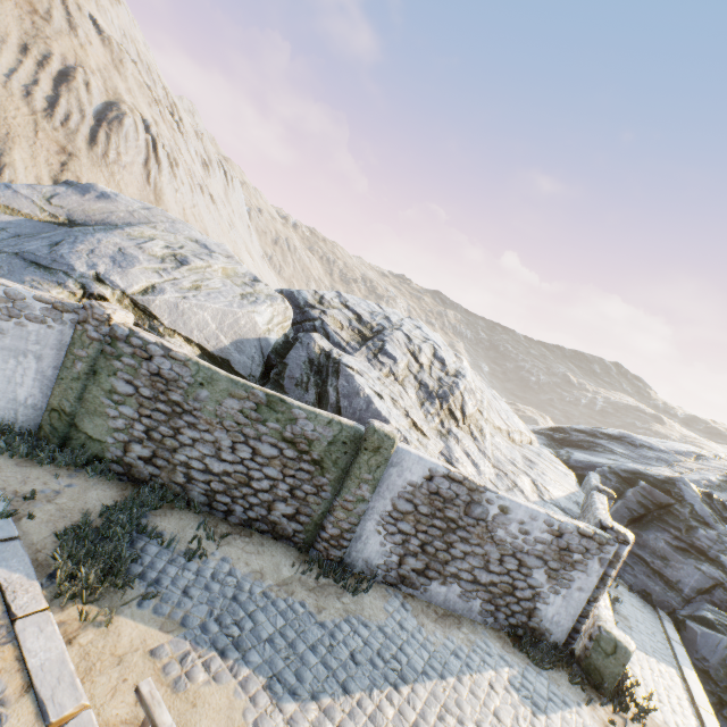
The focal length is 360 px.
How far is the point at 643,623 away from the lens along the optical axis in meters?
11.8

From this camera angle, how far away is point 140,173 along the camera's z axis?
30578mm

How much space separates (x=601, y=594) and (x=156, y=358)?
1107cm

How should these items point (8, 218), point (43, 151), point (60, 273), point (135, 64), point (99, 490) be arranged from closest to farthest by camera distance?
point (99, 490) → point (60, 273) → point (8, 218) → point (43, 151) → point (135, 64)

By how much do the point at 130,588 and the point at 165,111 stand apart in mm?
52681

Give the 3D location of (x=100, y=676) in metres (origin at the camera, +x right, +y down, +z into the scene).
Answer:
(-3.13, 3.72, 4.32)

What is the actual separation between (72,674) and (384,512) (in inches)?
211

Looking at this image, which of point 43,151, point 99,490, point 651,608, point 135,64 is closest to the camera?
point 99,490

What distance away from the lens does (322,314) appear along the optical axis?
15492 millimetres

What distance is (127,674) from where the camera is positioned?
14.6 feet

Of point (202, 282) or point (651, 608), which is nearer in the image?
point (202, 282)

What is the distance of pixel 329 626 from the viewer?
6.42 m

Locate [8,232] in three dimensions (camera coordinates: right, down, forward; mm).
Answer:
(-9293, -3435, 9516)

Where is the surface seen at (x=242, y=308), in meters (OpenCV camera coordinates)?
(-3.61, -1.64, 10.84)

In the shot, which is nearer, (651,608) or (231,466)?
(231,466)

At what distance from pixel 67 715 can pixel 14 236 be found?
1070 centimetres

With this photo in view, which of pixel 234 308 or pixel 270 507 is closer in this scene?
pixel 270 507

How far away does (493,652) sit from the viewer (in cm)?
756

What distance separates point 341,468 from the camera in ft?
25.6

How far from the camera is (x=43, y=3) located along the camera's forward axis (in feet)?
103

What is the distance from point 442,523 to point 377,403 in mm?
3522

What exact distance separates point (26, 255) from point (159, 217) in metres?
6.15

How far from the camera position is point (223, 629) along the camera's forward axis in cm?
552
